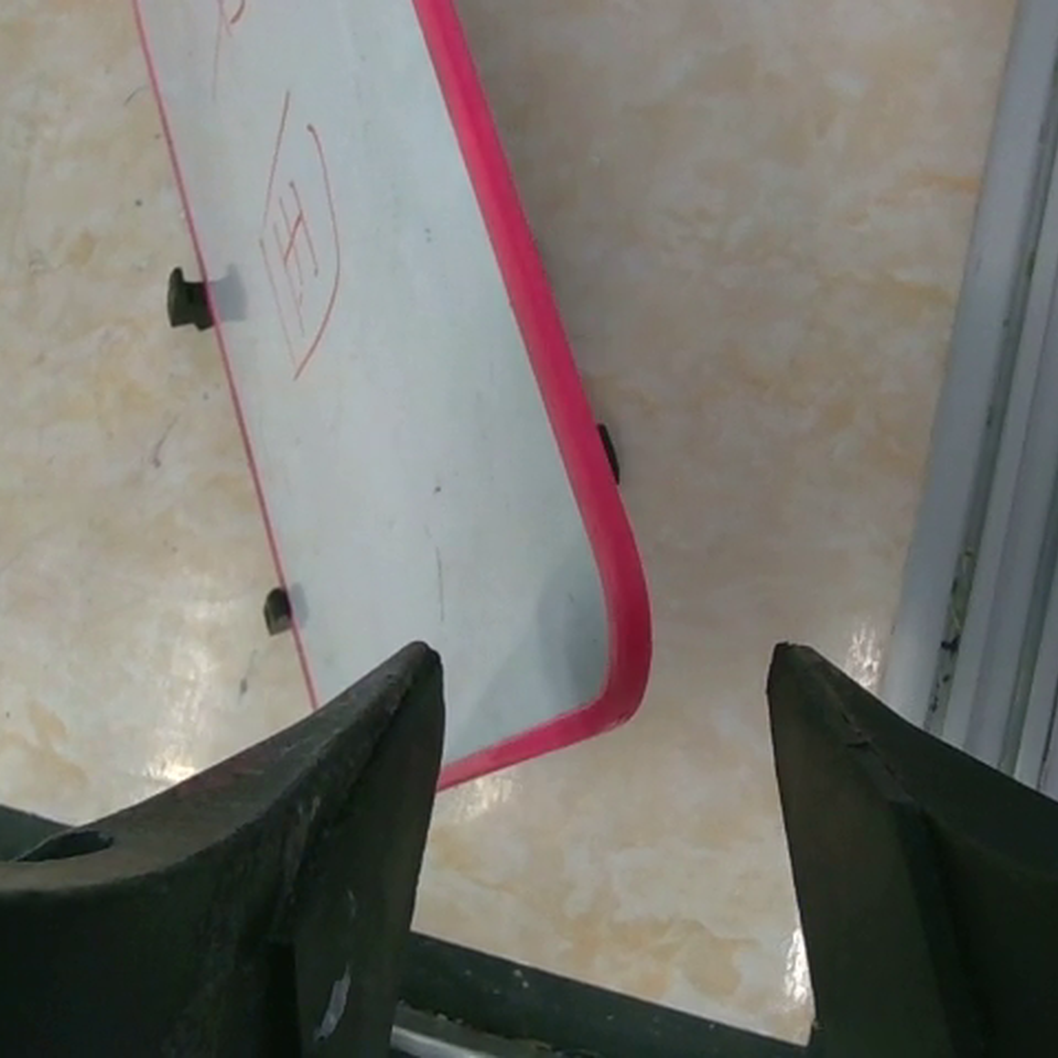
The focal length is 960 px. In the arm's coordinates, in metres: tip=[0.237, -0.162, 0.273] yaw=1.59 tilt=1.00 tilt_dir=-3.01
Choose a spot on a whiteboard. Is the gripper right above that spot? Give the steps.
Whiteboard: pixel (450, 534)
Going straight down, the gripper lands at: (611, 666)
Offset right in the picture ≈ -0.044 m
Offset up in the picture ≈ 0.028 m
Picture right, in the arm's axes = (cos(yaw), sin(yaw)) = (cos(1.59), sin(1.59)) = (-0.019, 1.000)
Picture up, in the arm's axes = (-sin(yaw), cos(yaw)) = (-1.000, -0.019)
Move = offset right × picture right + offset up × picture up = -0.044 × (-0.019, 1.000) + 0.028 × (-1.000, -0.019) = (-0.027, -0.045) m
Target = tip + move = (0.237, -0.162) + (-0.027, -0.045) = (0.210, -0.207) m
Distance to move = √((-0.027)² + (-0.045)²) = 0.052 m
Lined up (within 0.02 m)? 0.052 ≥ 0.02, so no
